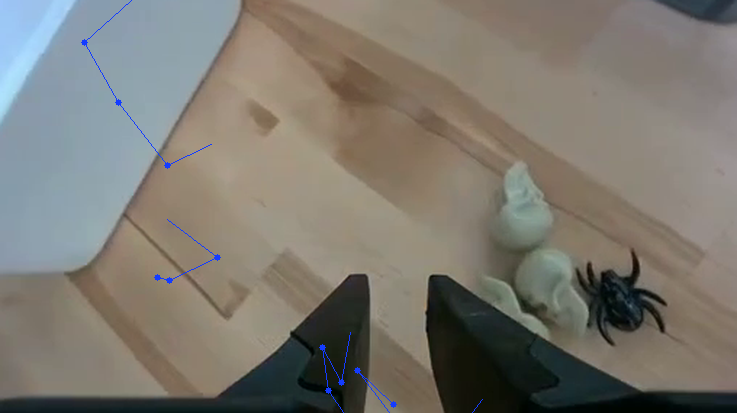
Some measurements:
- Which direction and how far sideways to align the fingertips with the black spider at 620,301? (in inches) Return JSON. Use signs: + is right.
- {"right_in": 3.3}
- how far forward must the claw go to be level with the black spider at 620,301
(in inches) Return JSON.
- {"estimate_in": 2.2}
